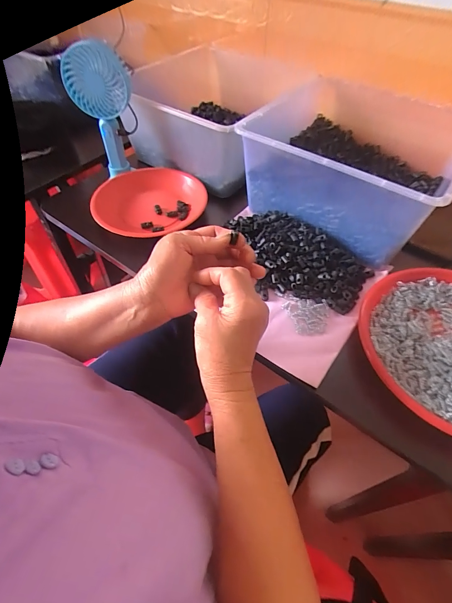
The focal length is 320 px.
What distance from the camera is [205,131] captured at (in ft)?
1.611

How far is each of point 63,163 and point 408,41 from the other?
0.669 metres

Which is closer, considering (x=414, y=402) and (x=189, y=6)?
(x=414, y=402)

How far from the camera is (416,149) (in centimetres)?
64.8

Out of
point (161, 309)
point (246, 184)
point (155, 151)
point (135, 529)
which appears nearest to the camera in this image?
point (135, 529)

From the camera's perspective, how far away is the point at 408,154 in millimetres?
667

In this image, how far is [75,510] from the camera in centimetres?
20.4

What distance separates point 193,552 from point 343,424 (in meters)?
0.894

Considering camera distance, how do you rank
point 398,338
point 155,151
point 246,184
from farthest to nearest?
point 155,151 → point 246,184 → point 398,338

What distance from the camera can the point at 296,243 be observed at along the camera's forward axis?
0.471 m

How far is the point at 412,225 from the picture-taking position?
0.407 m

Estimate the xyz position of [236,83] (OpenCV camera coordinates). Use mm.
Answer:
(25, -501, 736)

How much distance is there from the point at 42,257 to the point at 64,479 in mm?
1006

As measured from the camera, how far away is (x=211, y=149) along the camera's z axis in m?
0.517

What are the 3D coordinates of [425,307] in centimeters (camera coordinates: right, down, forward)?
(27.6, 0.9, 44.4)

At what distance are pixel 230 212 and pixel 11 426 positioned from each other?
0.479 m

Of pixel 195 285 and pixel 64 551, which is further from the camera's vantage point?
pixel 195 285

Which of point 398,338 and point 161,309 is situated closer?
point 161,309

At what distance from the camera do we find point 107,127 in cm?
53.6

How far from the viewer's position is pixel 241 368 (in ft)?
0.987

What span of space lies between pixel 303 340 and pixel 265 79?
22.40 inches

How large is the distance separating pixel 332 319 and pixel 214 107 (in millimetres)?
611

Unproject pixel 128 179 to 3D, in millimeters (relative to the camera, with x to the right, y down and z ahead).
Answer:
(-181, -226, 596)
